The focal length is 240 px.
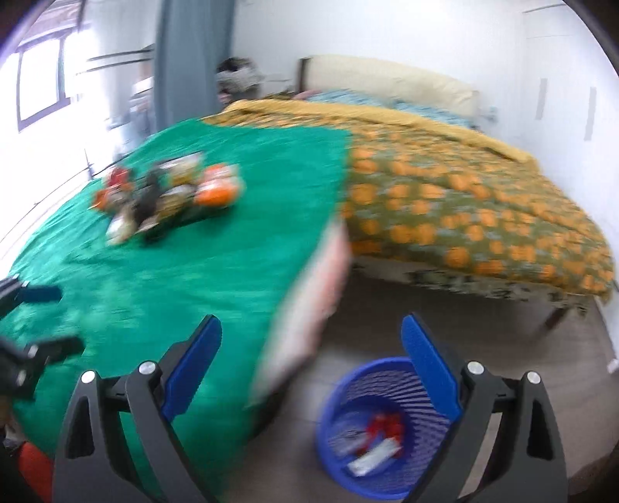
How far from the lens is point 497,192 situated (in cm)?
44.0

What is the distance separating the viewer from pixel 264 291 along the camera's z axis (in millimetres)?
181

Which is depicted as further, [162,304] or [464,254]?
[464,254]

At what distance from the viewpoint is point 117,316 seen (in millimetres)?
152

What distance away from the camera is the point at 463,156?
64.4cm

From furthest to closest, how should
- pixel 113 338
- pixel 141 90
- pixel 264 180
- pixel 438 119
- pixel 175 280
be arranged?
1. pixel 141 90
2. pixel 438 119
3. pixel 264 180
4. pixel 175 280
5. pixel 113 338

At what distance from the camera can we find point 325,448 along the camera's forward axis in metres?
0.24

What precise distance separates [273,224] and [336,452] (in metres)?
0.47

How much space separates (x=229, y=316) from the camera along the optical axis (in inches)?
6.41

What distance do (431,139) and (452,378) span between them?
0.97 m

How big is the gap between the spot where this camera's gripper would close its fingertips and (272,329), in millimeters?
39

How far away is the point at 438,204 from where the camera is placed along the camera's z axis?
1.430ft

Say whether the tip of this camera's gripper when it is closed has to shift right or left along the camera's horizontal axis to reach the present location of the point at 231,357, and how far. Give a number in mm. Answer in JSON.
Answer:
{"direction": "left", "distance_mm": 52}

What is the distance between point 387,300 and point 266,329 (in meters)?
0.69

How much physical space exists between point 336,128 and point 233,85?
69.32 inches

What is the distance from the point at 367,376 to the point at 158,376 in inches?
14.93

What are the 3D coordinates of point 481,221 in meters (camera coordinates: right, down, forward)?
(0.369, -0.073, 0.414)

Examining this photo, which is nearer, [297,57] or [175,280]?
[175,280]

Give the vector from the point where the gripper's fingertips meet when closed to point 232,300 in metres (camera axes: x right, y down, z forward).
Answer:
(-0.061, -0.001, 0.047)

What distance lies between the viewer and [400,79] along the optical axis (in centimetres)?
157.7

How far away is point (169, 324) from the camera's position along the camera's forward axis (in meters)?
0.16

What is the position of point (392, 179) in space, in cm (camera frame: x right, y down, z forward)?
(17.3, -15.8, 46.2)

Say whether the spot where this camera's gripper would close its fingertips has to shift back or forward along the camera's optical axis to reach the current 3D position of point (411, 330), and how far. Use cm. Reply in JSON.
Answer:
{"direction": "back", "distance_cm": 2.9}

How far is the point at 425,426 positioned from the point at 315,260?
0.43 meters

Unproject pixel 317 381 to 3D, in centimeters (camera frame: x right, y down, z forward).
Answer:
(1.8, 32.9, 56.0)

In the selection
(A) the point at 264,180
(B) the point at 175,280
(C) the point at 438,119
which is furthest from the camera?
(C) the point at 438,119

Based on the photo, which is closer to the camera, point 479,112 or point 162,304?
point 162,304
